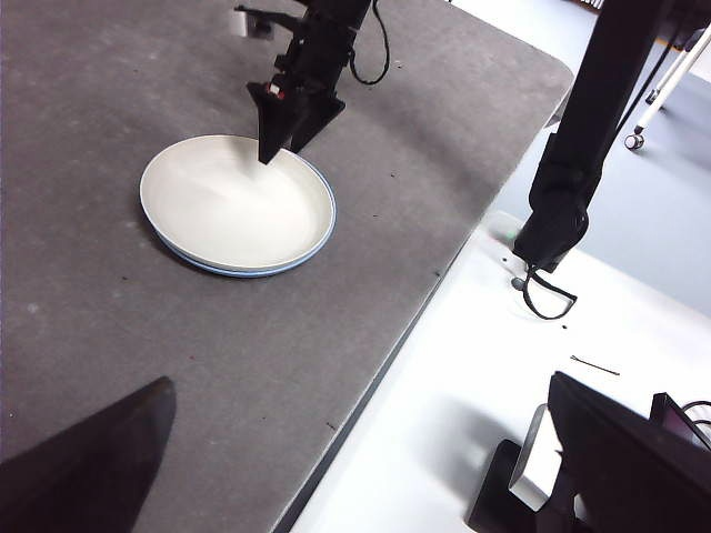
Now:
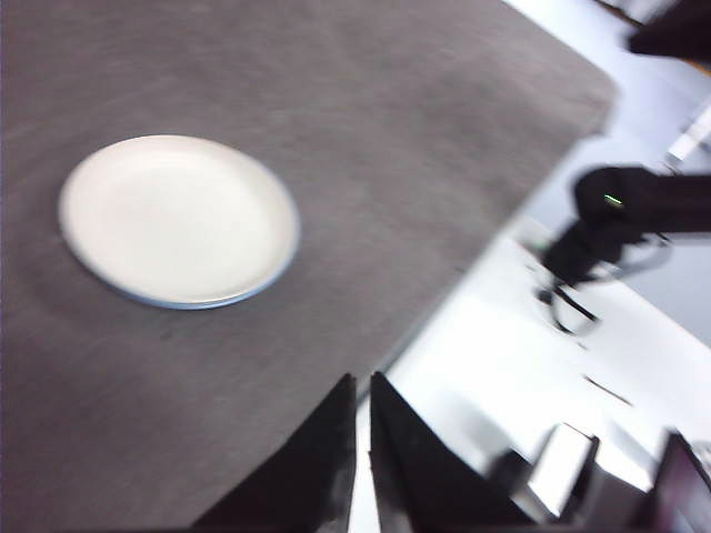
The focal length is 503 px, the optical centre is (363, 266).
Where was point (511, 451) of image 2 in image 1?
[509, 442]
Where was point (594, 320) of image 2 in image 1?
[572, 299]
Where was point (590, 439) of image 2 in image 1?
hidden
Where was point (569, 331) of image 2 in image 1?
[550, 316]
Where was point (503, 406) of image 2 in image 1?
[495, 400]
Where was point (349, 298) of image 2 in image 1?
[332, 317]
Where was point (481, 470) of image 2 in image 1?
[483, 466]
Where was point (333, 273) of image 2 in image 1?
[314, 295]
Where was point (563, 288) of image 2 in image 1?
[538, 272]
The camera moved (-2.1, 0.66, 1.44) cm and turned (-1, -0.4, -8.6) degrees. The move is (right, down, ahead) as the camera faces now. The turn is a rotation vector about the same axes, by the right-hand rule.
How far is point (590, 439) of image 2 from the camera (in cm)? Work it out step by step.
Match in image 1: hidden, so can't triangulate
Depth by eye ≈ 37.5 cm
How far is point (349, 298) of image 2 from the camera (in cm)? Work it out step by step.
Match in image 1: (332, 317)
Lens distortion: small
Corrected for the turn = (332, 317) rotated by (1, 0.4, 8.6) degrees = (329, 303)
Disparity in x = 329 - 349 = -20 px
Pixels from centre = 329 - 363 = -34 px
Depth = (focal length · move right - pixels from centre · move ahead) / disparity = (503 · (-2.1) - (-34) · 1.44) / (-20) = (-1056.3 - (-48.96)) / (-20) = -1007.34 / (-20) = 50.4 cm
